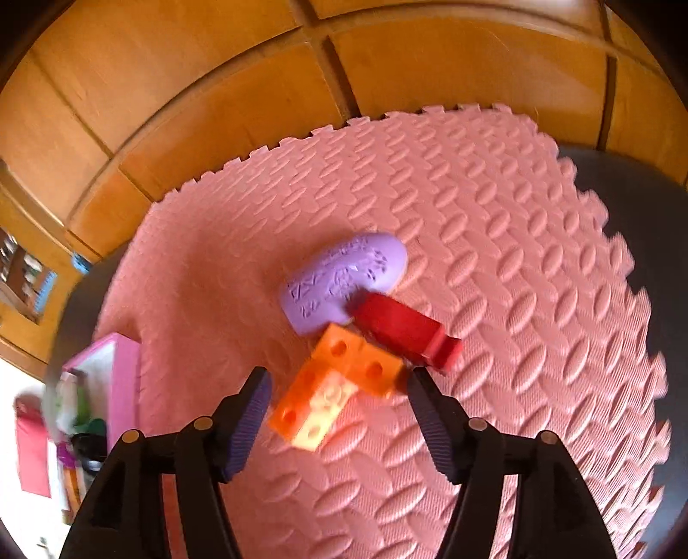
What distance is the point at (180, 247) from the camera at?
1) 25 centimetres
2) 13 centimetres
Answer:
1
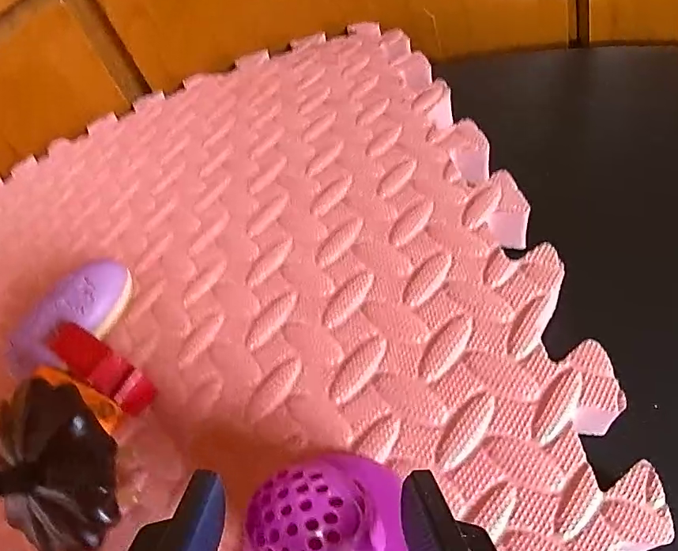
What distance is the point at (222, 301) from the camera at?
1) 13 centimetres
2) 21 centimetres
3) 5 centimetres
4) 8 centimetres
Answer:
2
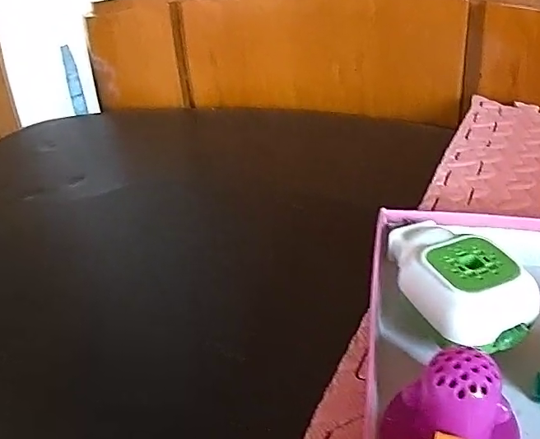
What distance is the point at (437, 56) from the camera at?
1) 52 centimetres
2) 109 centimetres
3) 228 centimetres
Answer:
1
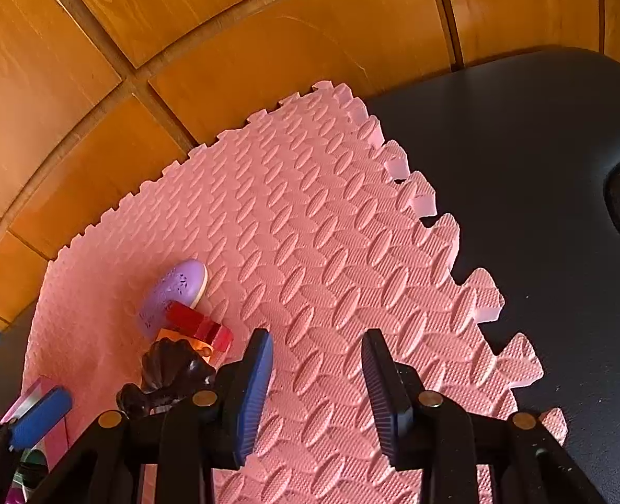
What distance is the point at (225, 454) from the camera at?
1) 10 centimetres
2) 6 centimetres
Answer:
2
